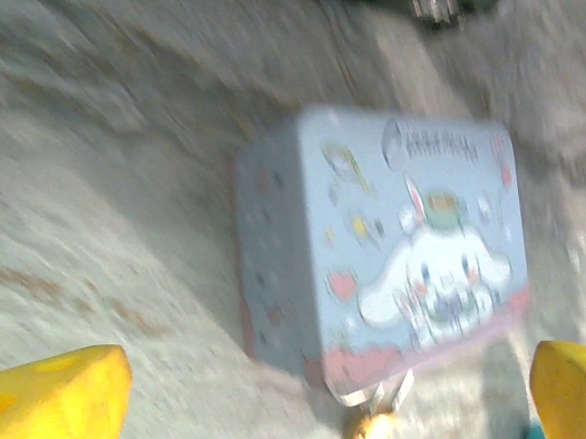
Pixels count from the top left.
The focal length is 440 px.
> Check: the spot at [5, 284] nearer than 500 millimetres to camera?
Yes
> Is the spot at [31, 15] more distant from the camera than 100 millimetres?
Yes
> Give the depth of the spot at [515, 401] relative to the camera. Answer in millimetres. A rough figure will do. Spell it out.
Three hundred eighty-six millimetres
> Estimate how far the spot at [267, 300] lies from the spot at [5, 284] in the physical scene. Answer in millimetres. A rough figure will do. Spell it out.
One hundred twelve millimetres
